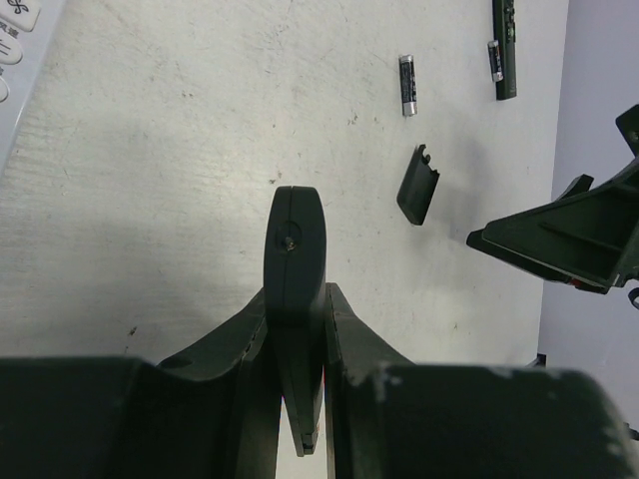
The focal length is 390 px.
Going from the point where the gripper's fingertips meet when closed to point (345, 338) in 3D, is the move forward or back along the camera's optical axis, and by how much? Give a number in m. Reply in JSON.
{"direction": "back", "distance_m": 0.060}

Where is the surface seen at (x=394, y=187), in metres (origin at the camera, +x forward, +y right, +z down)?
(0.299, 0.059, -0.043)

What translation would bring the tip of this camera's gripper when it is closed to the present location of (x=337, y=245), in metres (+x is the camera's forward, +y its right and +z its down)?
(0.102, 0.018, -0.016)

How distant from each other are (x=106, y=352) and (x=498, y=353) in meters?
0.531

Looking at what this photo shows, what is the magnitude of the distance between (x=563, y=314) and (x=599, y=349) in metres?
0.079

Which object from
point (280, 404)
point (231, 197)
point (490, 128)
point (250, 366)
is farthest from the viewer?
point (490, 128)

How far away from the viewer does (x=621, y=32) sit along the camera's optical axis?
0.695 meters

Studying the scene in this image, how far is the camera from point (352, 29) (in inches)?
9.70

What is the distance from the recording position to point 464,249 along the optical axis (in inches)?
16.47

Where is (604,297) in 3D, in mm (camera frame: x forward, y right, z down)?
(687, 508, 96)

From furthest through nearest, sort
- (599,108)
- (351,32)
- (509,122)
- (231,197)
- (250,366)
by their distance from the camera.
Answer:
(599,108)
(509,122)
(351,32)
(231,197)
(250,366)

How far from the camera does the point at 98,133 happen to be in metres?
0.140

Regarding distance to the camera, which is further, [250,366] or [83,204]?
[83,204]

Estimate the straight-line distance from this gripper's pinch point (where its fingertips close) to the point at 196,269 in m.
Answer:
0.055

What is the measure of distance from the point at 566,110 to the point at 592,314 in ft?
1.264

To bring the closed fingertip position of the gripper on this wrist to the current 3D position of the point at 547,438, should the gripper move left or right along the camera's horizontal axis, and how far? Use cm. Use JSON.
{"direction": "right", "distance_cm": 2.3}

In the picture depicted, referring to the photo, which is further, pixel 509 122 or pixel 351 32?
pixel 509 122

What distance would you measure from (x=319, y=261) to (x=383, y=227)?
21.4cm

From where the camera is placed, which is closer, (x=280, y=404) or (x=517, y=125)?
(x=280, y=404)

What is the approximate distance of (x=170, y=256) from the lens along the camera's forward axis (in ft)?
0.540

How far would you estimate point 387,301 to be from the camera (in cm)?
30.4

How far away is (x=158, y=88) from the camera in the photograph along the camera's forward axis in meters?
0.155

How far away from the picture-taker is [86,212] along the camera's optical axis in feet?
0.456

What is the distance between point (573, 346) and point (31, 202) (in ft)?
2.772

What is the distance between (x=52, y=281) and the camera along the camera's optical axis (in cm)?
13.3

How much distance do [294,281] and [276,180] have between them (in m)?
0.133

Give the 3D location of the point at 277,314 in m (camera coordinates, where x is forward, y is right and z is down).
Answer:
(0.081, -0.008, 0.015)
